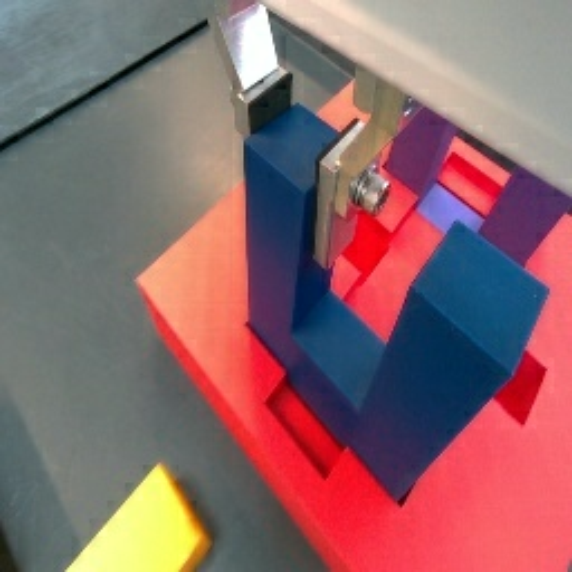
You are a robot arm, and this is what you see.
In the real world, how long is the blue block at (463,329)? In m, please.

0.094 meters

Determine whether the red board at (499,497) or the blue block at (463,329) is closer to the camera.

the blue block

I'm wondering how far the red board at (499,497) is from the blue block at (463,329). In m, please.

0.103 meters

